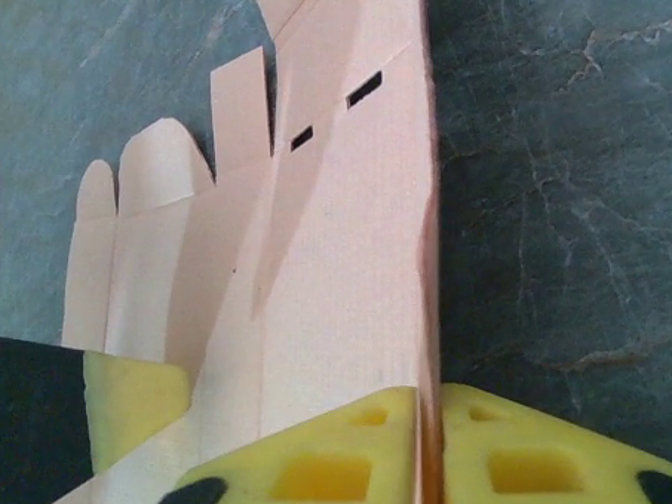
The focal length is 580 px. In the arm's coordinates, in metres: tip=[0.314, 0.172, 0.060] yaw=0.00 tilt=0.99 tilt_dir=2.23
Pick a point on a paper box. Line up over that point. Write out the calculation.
Paper box: at (344, 212)
Where the gripper would land: (565, 394)
Error right in the picture ~ -0.063 m
Error up in the picture ~ 0.049 m
Picture right, in the arm's axes = (cos(yaw), sin(yaw)) = (cos(0.00), sin(0.00)) = (1.000, 0.000)
Picture up, in the arm's axes = (-sin(yaw), cos(yaw)) = (0.000, 1.000)
Move = error right * picture right + error up * picture up = -0.063 * (1.000, 0.000) + 0.049 * (0.000, 1.000) = (-0.063, 0.049) m
New position = tip + move = (0.314, 0.172) + (-0.063, 0.049) = (0.251, 0.221) m
Distance to move = sqrt((-0.063)**2 + 0.049**2) = 0.080 m
Lined up before the move (within 0.02 m)? 0.080 >= 0.02, so no
